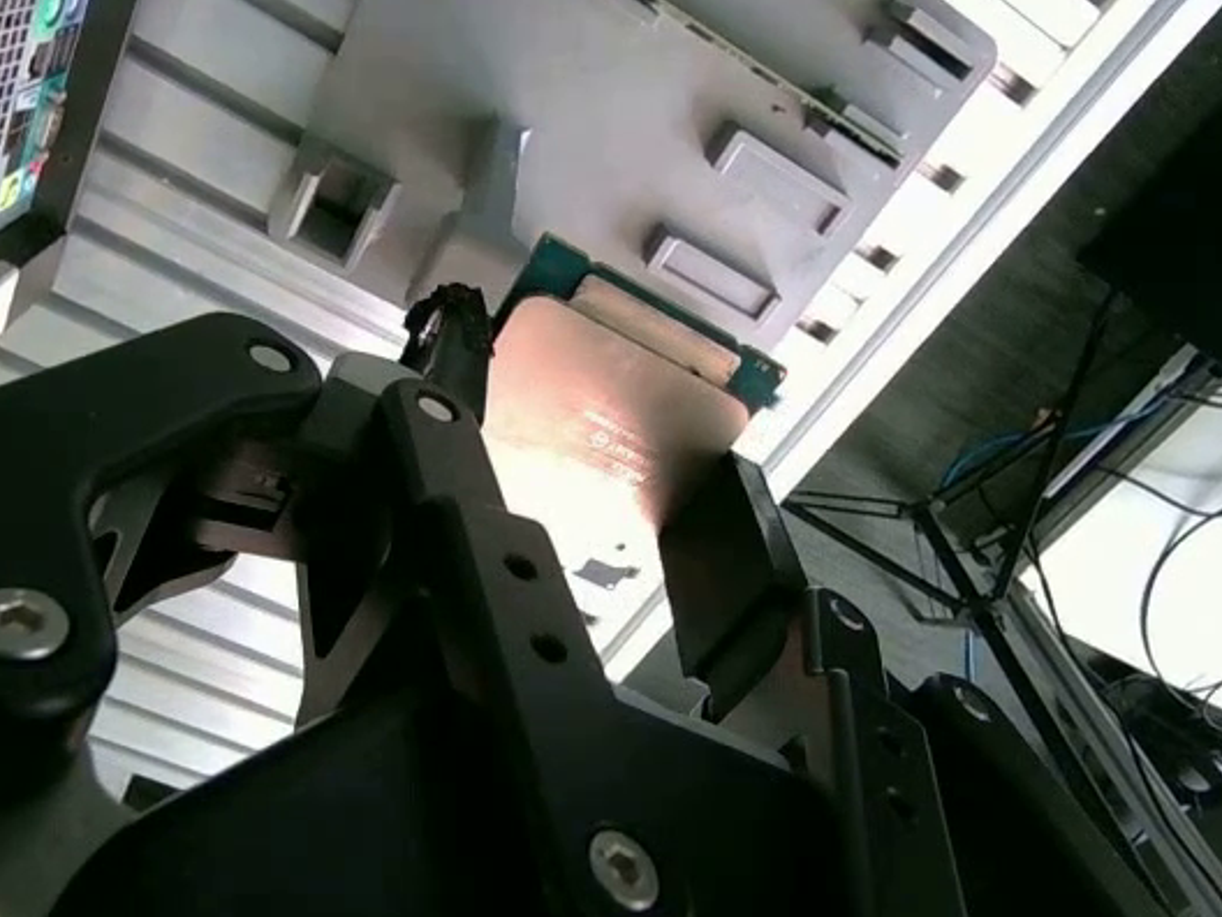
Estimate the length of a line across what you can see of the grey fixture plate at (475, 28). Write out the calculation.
True size ≈ 23.6 cm
Edge pixels: (322, 81), (922, 153)
Size in pixels = √((922 - 322)² + (153 - 81)²) = 604 px
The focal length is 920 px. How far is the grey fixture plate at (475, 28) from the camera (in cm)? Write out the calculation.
Distance from the camera = focal length · true size / size in pixels = 920 · 23.6 / 604 = 35.9 cm
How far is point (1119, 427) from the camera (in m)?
1.134
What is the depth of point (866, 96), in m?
0.349
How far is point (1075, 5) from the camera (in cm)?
33.7
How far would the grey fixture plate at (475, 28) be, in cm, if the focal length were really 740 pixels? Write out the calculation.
Distance from the camera = focal length · true size / size in pixels = 740 · 23.6 / 604 = 28.9 cm
